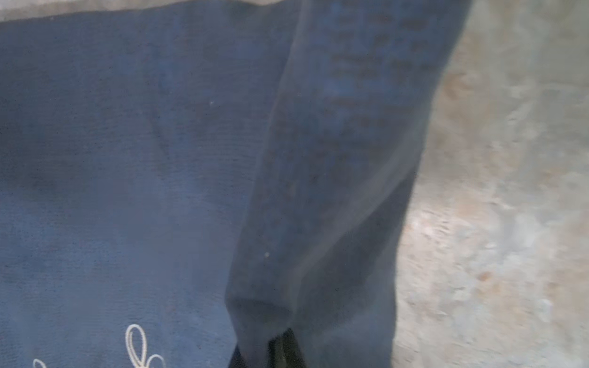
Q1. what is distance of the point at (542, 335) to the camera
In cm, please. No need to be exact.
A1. 16

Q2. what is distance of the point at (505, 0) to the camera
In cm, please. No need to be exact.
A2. 13

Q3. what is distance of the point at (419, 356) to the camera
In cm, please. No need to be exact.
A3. 17

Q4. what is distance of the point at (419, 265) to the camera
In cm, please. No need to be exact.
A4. 16

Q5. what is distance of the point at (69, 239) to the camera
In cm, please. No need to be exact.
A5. 16

